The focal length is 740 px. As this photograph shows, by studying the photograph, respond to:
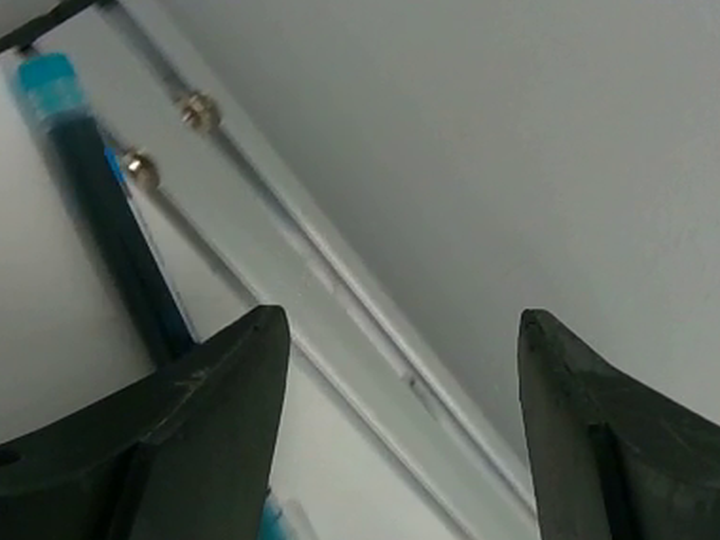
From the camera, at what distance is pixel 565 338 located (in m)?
0.119

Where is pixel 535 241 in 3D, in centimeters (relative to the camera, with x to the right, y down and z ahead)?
(5.6, -0.9, 23.4)

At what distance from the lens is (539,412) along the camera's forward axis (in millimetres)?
117

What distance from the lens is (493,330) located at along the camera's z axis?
26.3 centimetres

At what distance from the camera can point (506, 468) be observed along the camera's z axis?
260mm

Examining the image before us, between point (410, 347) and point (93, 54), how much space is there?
0.125 m

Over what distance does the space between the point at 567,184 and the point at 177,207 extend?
0.365ft

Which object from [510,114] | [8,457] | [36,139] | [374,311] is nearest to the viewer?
[8,457]

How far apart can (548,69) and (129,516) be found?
161 millimetres

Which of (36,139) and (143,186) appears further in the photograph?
(143,186)

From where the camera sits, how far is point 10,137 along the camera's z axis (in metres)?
0.136

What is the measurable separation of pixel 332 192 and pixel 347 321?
49mm

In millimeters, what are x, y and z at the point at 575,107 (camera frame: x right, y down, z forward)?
(60, -45, 200)

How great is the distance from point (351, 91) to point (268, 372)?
11.2 centimetres

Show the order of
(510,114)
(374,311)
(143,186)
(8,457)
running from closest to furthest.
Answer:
(8,457) < (143,186) < (510,114) < (374,311)

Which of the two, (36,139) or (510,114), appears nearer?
(36,139)

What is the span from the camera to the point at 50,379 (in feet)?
0.427

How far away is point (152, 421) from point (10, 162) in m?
0.068

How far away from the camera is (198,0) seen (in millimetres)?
220

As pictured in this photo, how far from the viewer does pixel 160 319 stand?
0.144 m

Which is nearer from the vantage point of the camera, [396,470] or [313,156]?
[396,470]

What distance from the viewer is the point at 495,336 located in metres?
0.264

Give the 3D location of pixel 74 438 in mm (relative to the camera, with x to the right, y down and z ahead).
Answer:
(-32, 19, 86)
